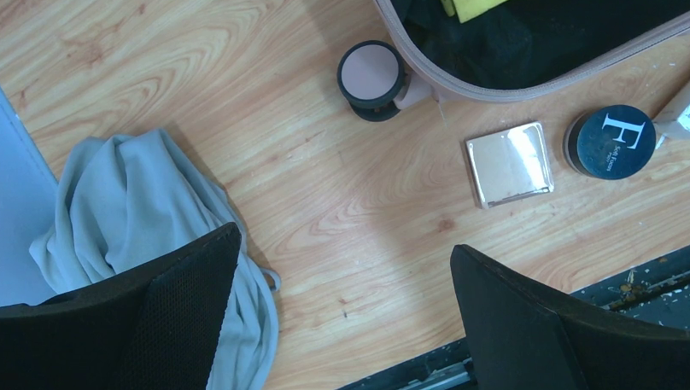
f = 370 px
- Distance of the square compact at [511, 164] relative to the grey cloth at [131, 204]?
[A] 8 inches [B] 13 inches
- B
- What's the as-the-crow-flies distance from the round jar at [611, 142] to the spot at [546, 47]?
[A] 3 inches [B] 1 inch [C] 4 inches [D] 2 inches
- C
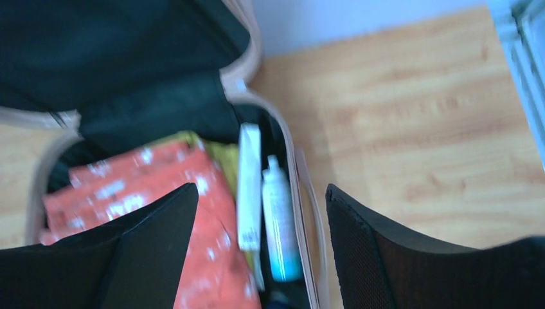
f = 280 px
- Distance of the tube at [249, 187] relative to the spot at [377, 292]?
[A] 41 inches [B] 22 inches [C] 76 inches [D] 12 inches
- D
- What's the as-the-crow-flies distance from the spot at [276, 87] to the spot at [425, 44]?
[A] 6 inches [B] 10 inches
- B
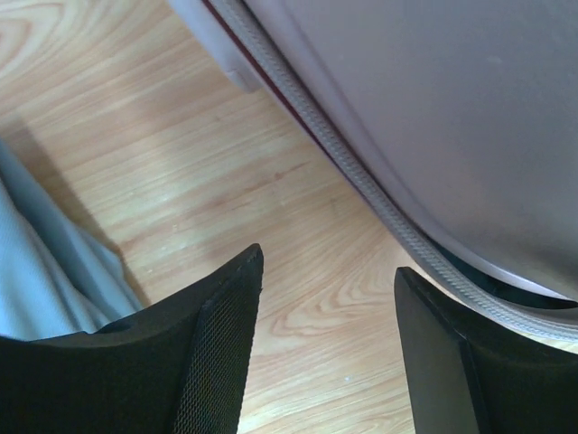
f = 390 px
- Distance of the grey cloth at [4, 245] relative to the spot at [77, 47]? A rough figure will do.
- 4 inches.
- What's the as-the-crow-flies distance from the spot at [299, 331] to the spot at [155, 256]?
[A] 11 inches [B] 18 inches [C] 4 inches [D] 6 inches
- C
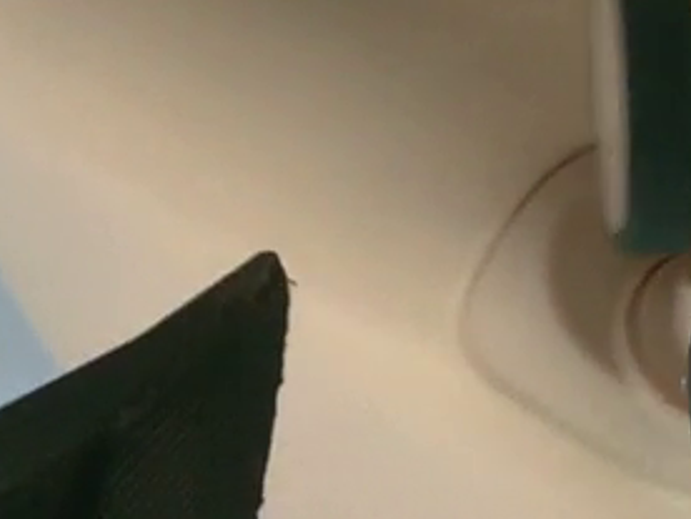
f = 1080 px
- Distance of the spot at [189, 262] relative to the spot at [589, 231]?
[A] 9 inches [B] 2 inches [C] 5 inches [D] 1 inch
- C
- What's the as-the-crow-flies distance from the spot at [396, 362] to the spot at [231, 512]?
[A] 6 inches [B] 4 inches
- B
